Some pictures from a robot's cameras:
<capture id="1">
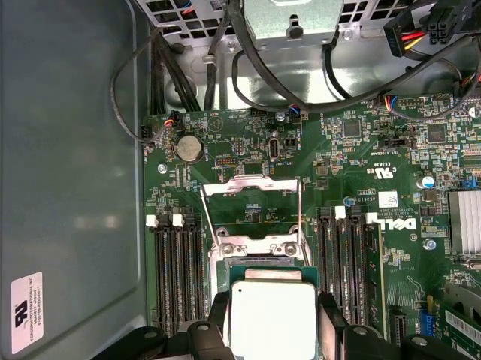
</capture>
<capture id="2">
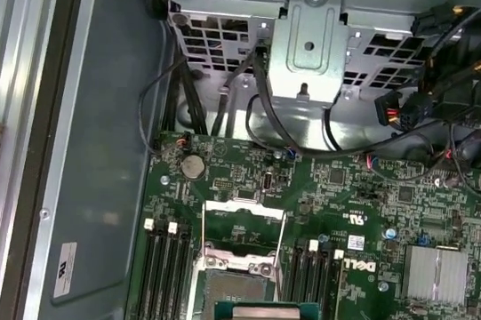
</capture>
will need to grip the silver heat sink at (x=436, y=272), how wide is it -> 0.047 m
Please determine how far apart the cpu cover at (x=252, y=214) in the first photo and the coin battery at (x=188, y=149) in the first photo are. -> 0.070 m
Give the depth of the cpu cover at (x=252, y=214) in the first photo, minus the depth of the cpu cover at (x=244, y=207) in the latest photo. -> -0.076 m
